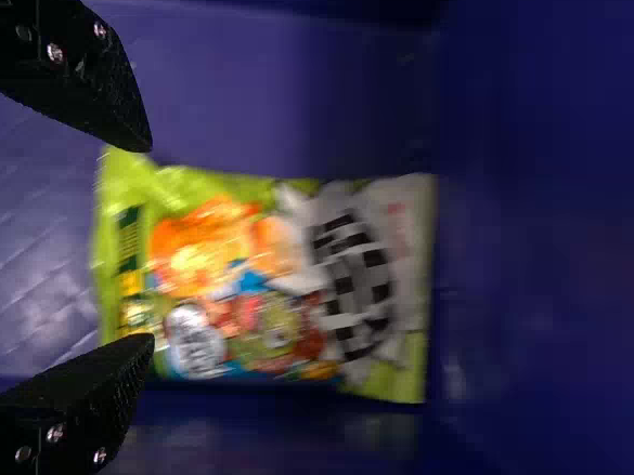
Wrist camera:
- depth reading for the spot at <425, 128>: 35.7cm
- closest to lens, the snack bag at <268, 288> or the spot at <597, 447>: The spot at <597, 447>
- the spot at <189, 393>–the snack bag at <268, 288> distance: 9.9cm
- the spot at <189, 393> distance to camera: 30.3cm
